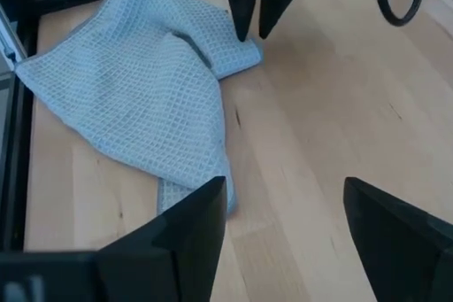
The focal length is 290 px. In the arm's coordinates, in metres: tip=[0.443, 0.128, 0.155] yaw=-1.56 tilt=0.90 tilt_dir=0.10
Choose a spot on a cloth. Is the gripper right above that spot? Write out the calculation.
Cloth: pixel (125, 80)
Where the gripper would land: (296, 259)
Error right in the image ~ -0.198 m
Error up in the image ~ 0.204 m
Image right, in the arm's axes = (cos(yaw), sin(yaw)) = (cos(-1.56), sin(-1.56)) = (0.011, -1.000)
Image up, in the arm's axes = (-sin(yaw), cos(yaw)) = (1.000, 0.011)
Move = error right * image right + error up * image up = -0.198 * (0.011, -1.000) + 0.204 * (1.000, 0.011) = (0.202, 0.200) m
New position = tip + move = (0.443, 0.128) + (0.202, 0.200) = (0.645, 0.328) m
Distance to move = sqrt(0.202**2 + 0.200**2) = 0.284 m
Lined up (within 0.02 m)? 0.284 >= 0.02, so no
